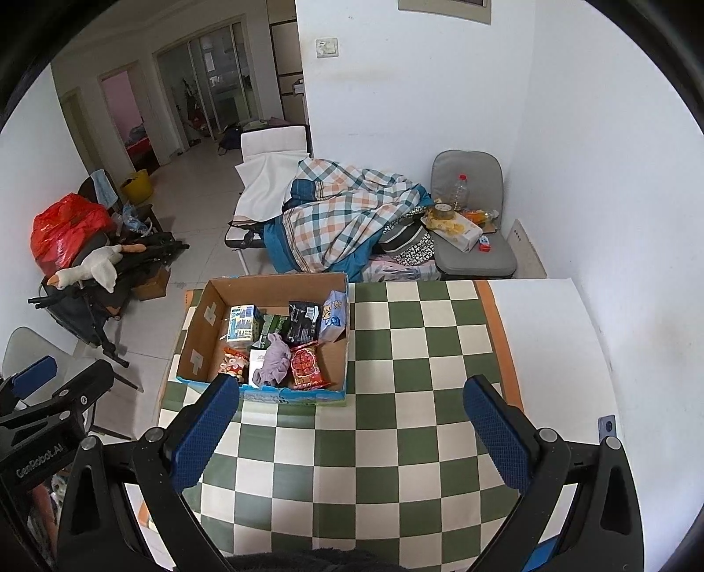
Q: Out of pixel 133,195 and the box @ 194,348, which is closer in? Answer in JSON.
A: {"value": "box @ 194,348"}
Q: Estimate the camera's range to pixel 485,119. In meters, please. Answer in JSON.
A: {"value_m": 0.90}
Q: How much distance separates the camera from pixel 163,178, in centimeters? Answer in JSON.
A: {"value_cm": 294}
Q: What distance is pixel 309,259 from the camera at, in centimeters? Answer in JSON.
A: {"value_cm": 118}
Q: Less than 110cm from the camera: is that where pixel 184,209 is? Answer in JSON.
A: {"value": false}
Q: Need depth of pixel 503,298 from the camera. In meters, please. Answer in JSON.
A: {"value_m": 0.62}
